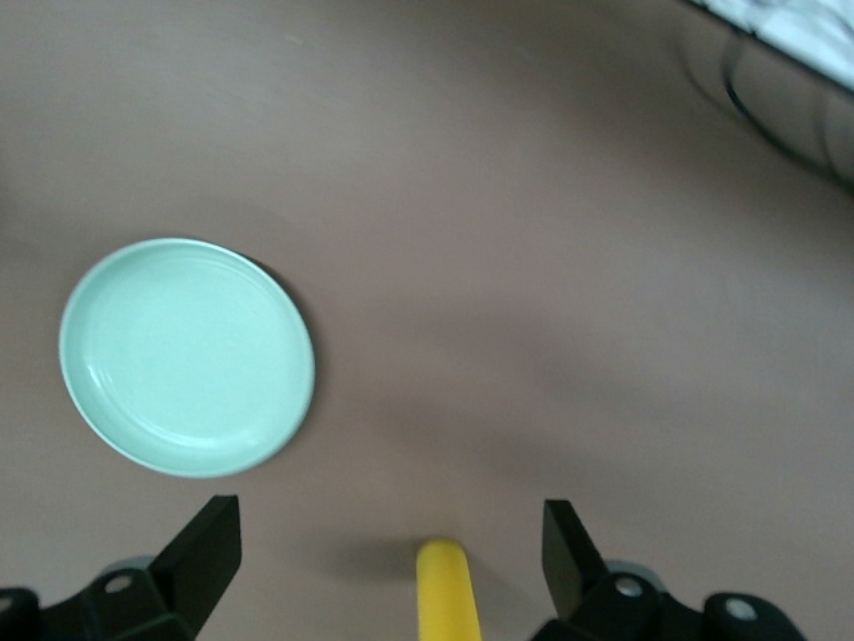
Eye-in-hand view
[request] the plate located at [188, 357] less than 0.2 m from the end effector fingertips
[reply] No
